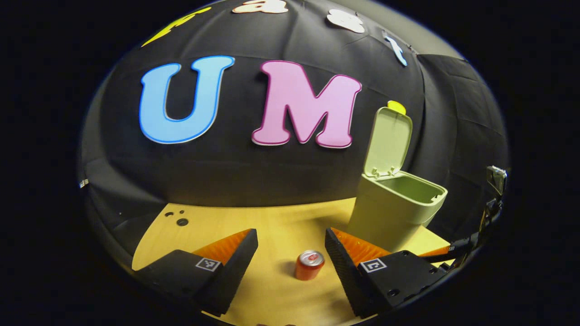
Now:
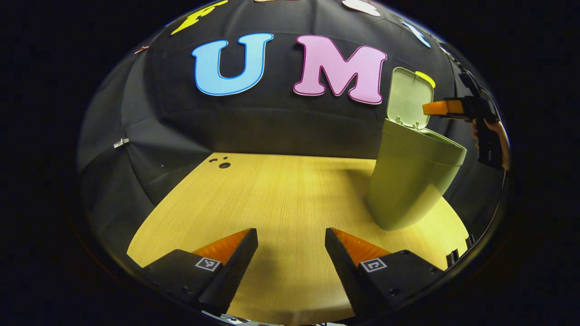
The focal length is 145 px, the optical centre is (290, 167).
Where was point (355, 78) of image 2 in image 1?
[324, 119]
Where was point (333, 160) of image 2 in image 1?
[299, 209]
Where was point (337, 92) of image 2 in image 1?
[303, 139]
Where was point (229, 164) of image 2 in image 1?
[187, 220]
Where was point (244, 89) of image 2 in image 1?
[193, 137]
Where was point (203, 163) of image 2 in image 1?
[160, 216]
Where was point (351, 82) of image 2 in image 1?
[320, 124]
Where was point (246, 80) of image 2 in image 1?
[196, 124]
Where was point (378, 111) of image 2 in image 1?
[346, 155]
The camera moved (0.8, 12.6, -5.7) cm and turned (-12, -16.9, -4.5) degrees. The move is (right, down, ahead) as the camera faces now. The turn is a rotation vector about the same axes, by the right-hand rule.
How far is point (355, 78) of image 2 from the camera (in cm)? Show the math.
Match in image 1: (324, 119)
Lens distortion: too large to triangulate
Depth by eye ≈ 40.5 cm
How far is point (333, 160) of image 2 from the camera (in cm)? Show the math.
Match in image 1: (299, 209)
Lens distortion: too large to triangulate
Depth by eye ≈ 67.8 cm
